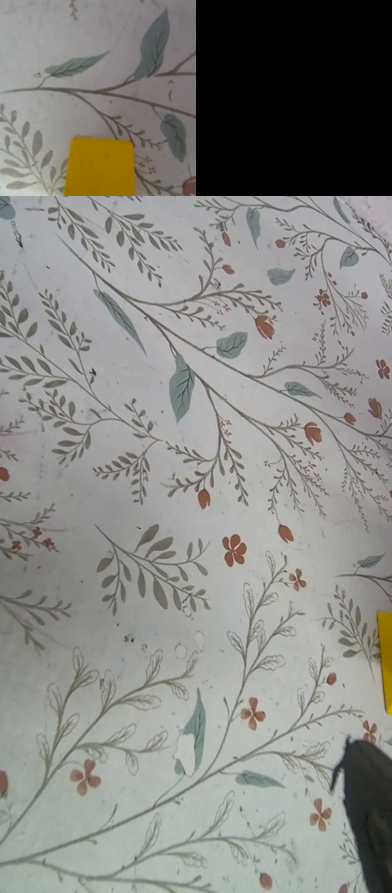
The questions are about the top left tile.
What's the depth of the yellow block seen at 99,179 in this frame?
a: 9.2 cm b: 4.8 cm
Answer:
a: 9.2 cm
How much distance separates the camera from pixel 166,59?
a: 9.5 cm b: 20.9 cm
Answer:
a: 9.5 cm
If you stretched a string from pixel 68,187 straight to the yellow block seen at 99,179, how long would it be?
Answer:
1.3 cm
Distance between pixel 111,60 and pixel 166,59 please
a: 2.4 cm b: 4.9 cm
Answer:
a: 2.4 cm
what is distance between pixel 181,126 and pixel 127,32
a: 9.0 cm b: 4.7 cm
Answer:
b: 4.7 cm
I want to know how far pixel 104,20 is from the camera.
a: 14.7 cm b: 23.2 cm c: 9.3 cm
Answer:
c: 9.3 cm
Please estimate how far pixel 104,20 lies from pixel 24,97.
a: 2.9 cm b: 4.8 cm
Answer:
b: 4.8 cm
